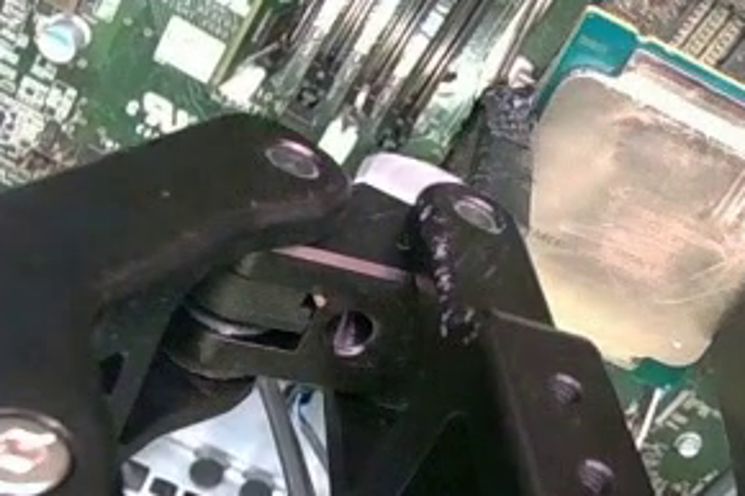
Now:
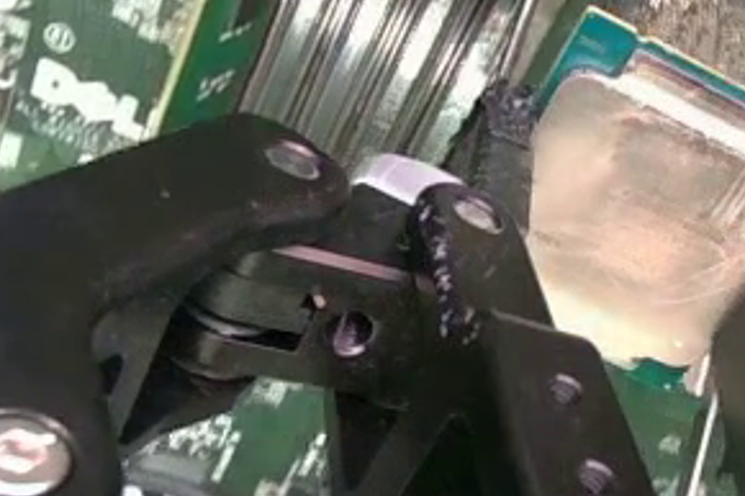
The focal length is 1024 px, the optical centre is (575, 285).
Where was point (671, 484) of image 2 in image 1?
hidden
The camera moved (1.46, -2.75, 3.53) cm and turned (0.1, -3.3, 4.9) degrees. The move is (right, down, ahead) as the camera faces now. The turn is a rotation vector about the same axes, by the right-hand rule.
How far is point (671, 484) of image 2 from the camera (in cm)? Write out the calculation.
In image 1: hidden, so can't triangulate
Depth ~ 24.7 cm
